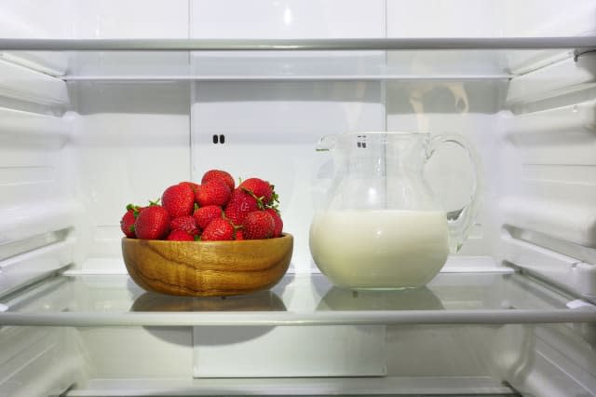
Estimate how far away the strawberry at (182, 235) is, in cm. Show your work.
Opposite edges: (166, 238), (194, 238)
Real size ~ 3.7 cm
Apparent size = 194 - 166 = 28 px
Focal length ~ 690 px
Distance from the camera = focal length * real size / apparent size = 690 * 3.7 / 28 = 91.2 cm
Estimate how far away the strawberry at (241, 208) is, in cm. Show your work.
Opposite edges: (227, 218), (251, 194)
Real size ~ 4.9 cm
Apparent size = sqrt((251 - 227)**2 + (218 - 194)**2) = 34 px
Distance from the camera = focal length * real size / apparent size = 690 * 4.9 / 34 = 99.4 cm
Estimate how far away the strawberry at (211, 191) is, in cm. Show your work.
Opposite edges: (196, 193), (231, 193)
Real size ~ 5.0 cm
Apparent size = 231 - 196 = 35 px
Distance from the camera = focal length * real size / apparent size = 690 * 5.0 / 35 = 98.6 cm
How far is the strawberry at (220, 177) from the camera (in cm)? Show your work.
Opposite edges: (201, 177), (235, 185)
Real size ~ 5.1 cm
Apparent size = sqrt((235 - 201)**2 + (185 - 177)**2) = 35 px
Distance from the camera = focal length * real size / apparent size = 690 * 5.1 / 35 = 100.5 cm
